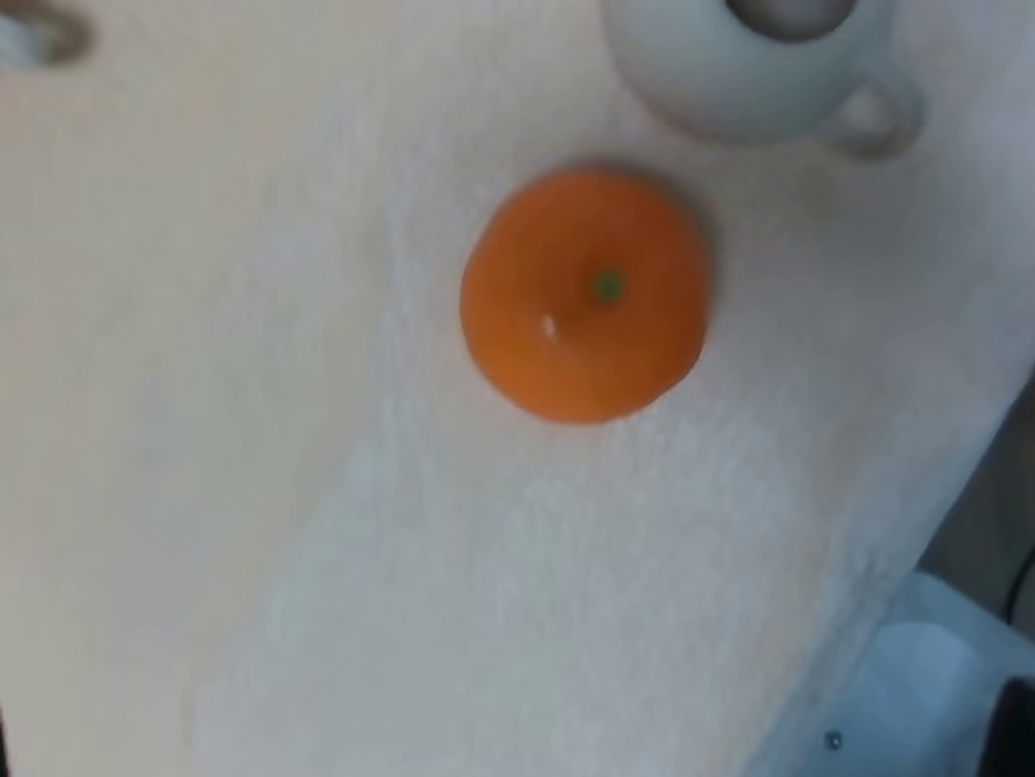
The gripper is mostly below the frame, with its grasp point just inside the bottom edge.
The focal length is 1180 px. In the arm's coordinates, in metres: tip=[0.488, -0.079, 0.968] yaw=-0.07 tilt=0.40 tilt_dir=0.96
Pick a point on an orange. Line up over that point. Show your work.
Orange: pixel (584, 294)
Where the gripper would land: (292, 528)
Offset right in the picture ≈ 0.076 m
Offset up in the picture ≈ 0.066 m
Picture right, in the arm's axes = (cos(yaw), sin(yaw)) = (cos(-0.07), sin(-0.07)) = (0.998, -0.070)
Picture up, in the arm's axes = (-sin(yaw), cos(yaw)) = (0.070, 0.998)
Move = offset right · picture right + offset up · picture up = 0.076 · (0.998, -0.070) + 0.066 · (0.070, 0.998) = (0.080, 0.061) m
Goal = tip + move = (0.488, -0.079) + (0.080, 0.061) = (0.568, -0.018) m
Length of the move = √(0.080² + 0.061²) = 0.101 m
Already lined up (within 0.02 m)? 0.101 ≥ 0.02, so no
